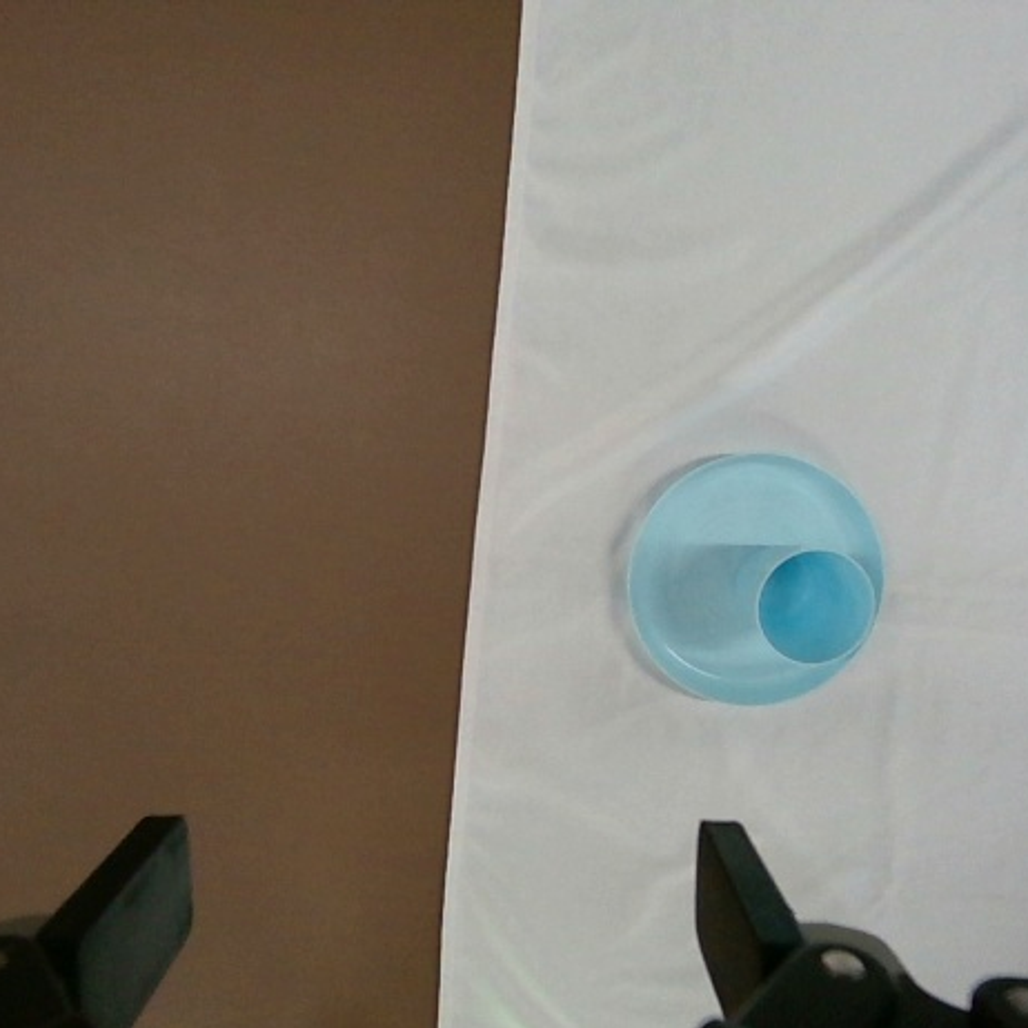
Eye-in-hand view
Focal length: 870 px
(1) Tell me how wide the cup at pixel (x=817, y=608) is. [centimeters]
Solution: About 7.2 cm across.
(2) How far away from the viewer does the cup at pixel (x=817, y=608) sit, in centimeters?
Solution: Close to 58.4 cm.
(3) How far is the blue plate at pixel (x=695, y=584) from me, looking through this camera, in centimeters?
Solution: About 63.4 cm from the camera.
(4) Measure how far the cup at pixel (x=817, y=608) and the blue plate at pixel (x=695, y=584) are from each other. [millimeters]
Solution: About 89 mm.
